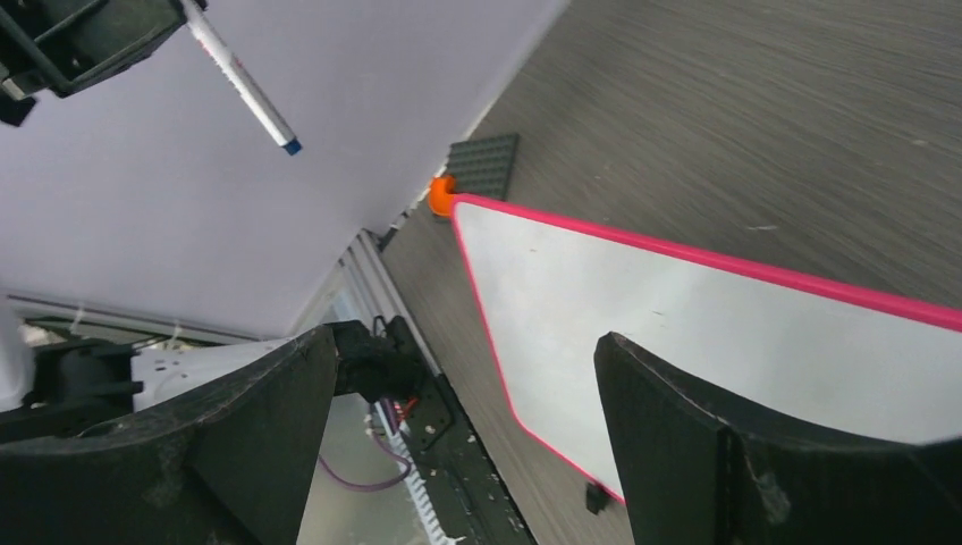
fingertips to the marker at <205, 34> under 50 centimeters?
Yes.
